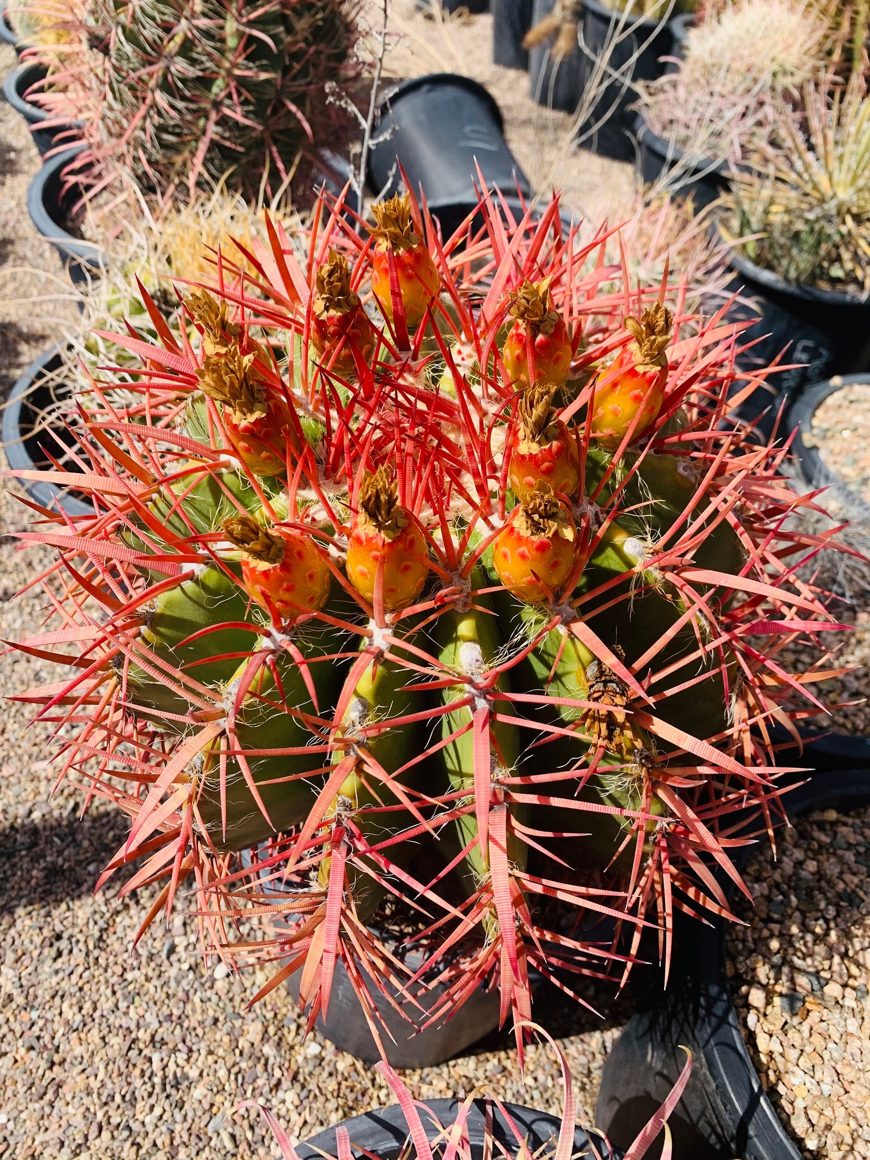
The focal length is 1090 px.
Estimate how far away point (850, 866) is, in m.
0.731
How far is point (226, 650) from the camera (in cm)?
51.7
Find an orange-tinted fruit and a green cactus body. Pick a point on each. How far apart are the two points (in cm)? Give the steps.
Orange-tinted fruit: at (386, 545), depth ≈ 44.1 cm
Green cactus body: at (458, 754), depth ≈ 48.7 cm
Difference in the image plane ≈ 9.7 cm
Depth difference = 48.7 - 44.1 = 4.6 cm
Distance = √(difference in the image plane² + depth difference²) = √(9.7² + 4.6²) = 10.7 cm
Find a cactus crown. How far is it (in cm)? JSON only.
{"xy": [433, 634], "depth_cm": 49.5}
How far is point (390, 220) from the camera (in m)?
0.541
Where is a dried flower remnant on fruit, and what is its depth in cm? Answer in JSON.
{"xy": [608, 697], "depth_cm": 47.1}
